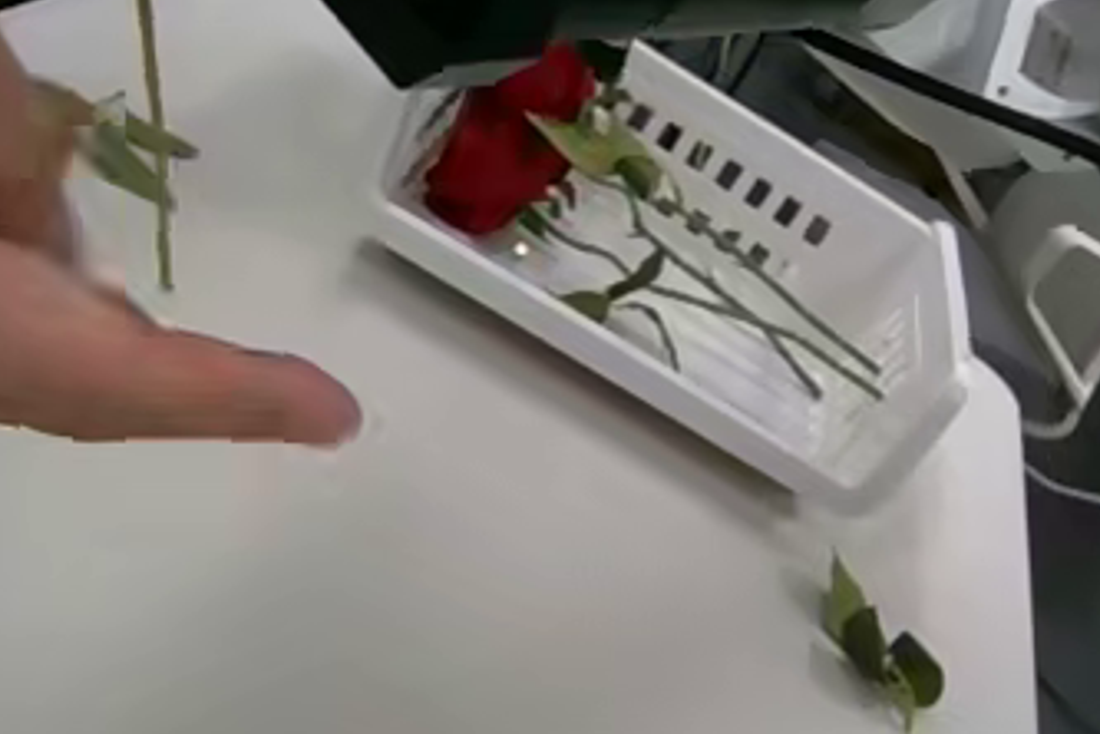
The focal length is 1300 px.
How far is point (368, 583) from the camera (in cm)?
56.5
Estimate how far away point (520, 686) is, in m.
0.565
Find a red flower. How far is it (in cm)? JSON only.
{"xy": [493, 157], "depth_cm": 77.1}
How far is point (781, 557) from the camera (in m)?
0.740
